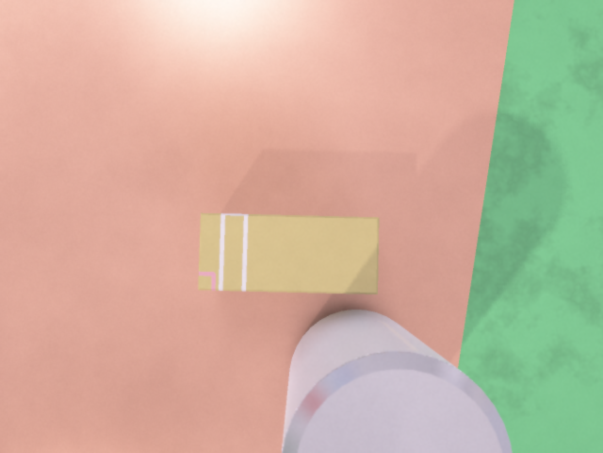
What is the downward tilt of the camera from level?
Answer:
87 degrees
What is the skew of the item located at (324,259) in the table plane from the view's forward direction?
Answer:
89 degrees
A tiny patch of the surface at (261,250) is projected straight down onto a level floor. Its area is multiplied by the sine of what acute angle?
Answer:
90 degrees
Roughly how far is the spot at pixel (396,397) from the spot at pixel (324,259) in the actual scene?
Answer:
8.8 centimetres
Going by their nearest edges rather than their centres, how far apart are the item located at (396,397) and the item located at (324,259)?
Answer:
1.0 centimetres
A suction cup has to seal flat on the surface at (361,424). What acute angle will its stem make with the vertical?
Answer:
0 degrees
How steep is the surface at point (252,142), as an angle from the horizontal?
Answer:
0 degrees
